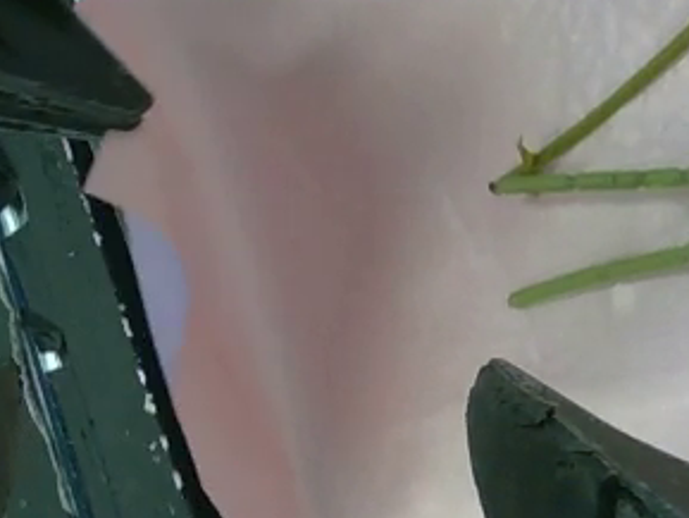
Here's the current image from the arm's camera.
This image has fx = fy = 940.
Prompt: What's the as-the-crow-flies distance from the point at (89, 361) to the point at (36, 111), in meters? No need to be exact. Digits only.
Response: 0.18

Prompt: How far is the point at (89, 361) from where the picture was taken, in meters? No need to be exact. Digits only.
Response: 0.39

Prompt: I'd like to know the distance between the point at (213, 235) and the point at (137, 115). Measure in meters. No need to be exact. Digits only.
Response: 0.11

Prompt: Camera distance of the point at (618, 75), in meters? No need to be exact. Digits only.
Response: 0.26

Prompt: Are the camera and the point at (137, 115) separated by more than 0.52 m?
Response: No.

Prompt: Need depth of the point at (82, 177) from the camera. Measure in meters. No need to be exact. Digits only.
Response: 0.39

Prompt: depth from camera for the point at (213, 235)
Measure in meters. No need to be exact. Digits only.
Response: 0.35

Prompt: Which of the two, the point at (394, 445) or the point at (36, 111), is further from the camera?
Response: point at (394, 445)

